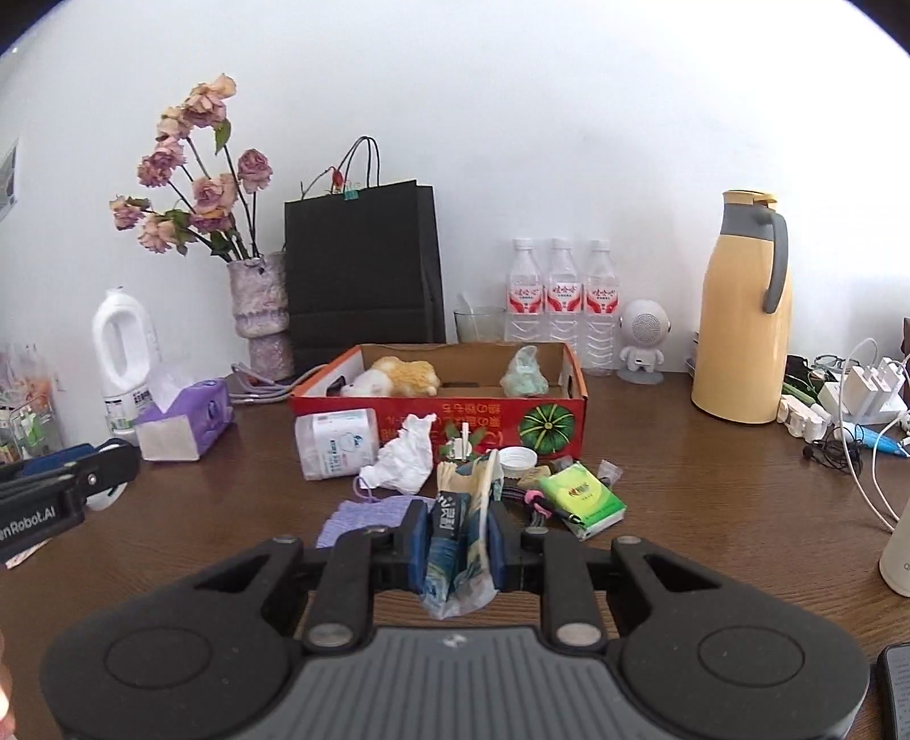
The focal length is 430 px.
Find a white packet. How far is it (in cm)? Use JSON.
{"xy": [336, 444], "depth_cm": 40.8}
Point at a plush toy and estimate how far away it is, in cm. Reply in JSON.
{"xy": [397, 375], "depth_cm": 59.0}
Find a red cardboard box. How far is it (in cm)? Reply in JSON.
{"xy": [501, 407], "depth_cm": 42.3}
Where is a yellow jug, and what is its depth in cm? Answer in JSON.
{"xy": [743, 318], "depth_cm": 44.1}
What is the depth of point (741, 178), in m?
0.530
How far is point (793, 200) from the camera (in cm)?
51.4
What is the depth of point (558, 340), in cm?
66.5
